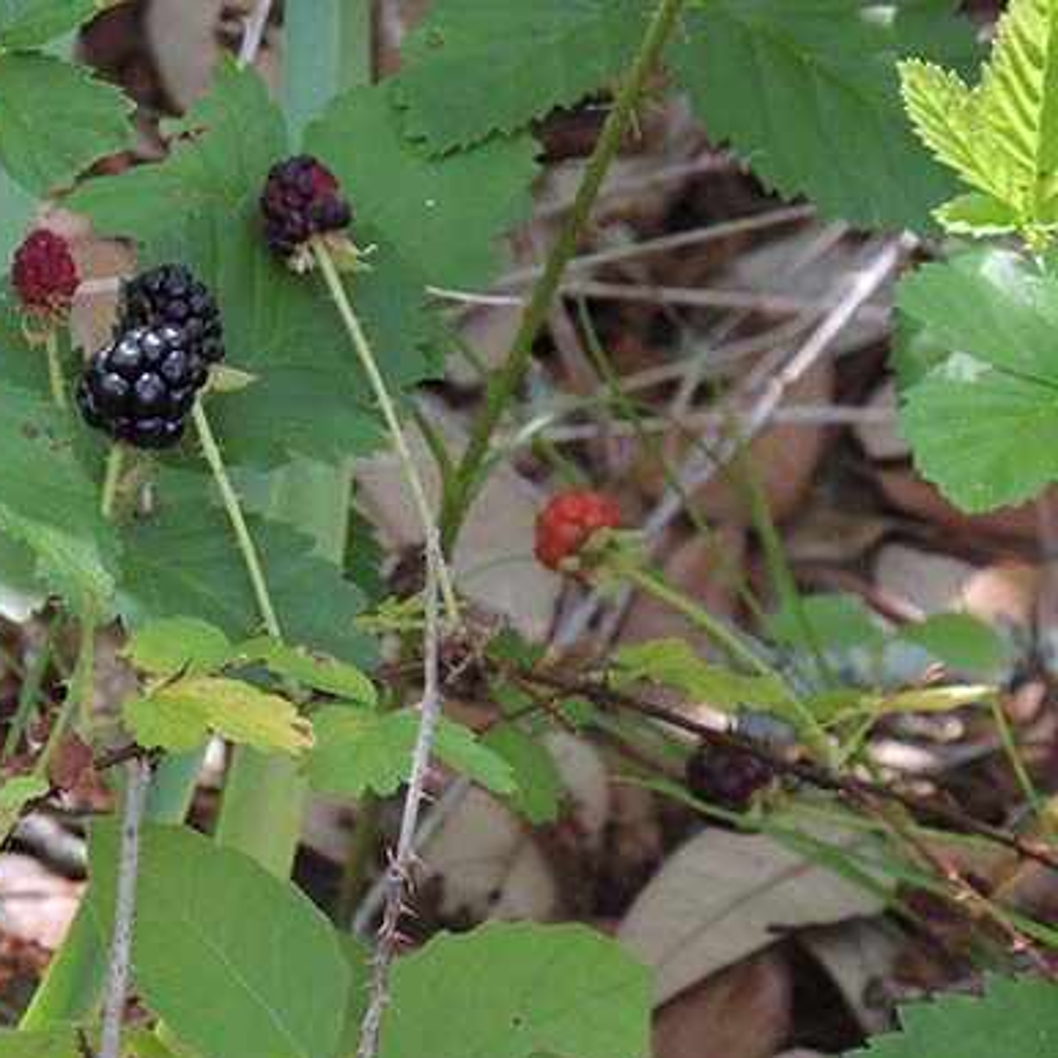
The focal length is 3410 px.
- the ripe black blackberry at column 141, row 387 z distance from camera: 451 millimetres
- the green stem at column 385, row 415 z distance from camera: 479 millimetres
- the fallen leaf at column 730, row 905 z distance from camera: 626 millimetres
